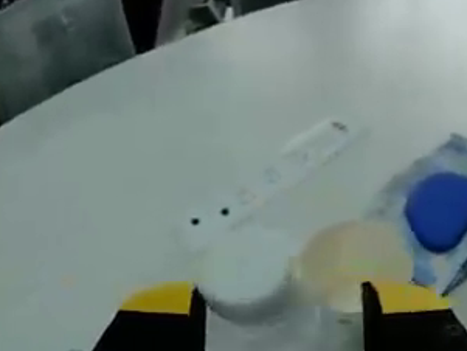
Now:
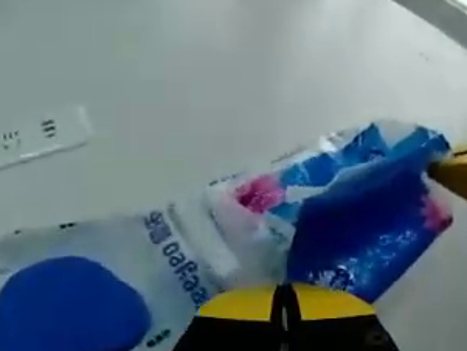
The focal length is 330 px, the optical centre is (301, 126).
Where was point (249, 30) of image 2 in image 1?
[390, 32]
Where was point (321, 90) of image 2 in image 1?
[465, 56]
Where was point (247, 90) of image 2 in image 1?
[429, 69]
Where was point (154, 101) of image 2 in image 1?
[387, 91]
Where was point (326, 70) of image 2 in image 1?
[457, 42]
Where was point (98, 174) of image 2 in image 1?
[398, 138]
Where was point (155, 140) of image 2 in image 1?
[411, 110]
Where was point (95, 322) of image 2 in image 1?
[466, 198]
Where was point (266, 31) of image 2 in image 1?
[400, 30]
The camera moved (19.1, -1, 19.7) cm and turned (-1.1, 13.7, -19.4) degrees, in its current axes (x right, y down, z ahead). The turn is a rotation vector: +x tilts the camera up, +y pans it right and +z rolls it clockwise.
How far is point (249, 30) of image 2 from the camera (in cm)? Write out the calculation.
Same point in image 1: (390, 32)
Lens distortion: too large to triangulate
Depth ≈ 56.8 cm
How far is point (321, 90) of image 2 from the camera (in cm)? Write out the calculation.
Same point in image 1: (465, 56)
Lens distortion: too large to triangulate
Depth ≈ 48.7 cm
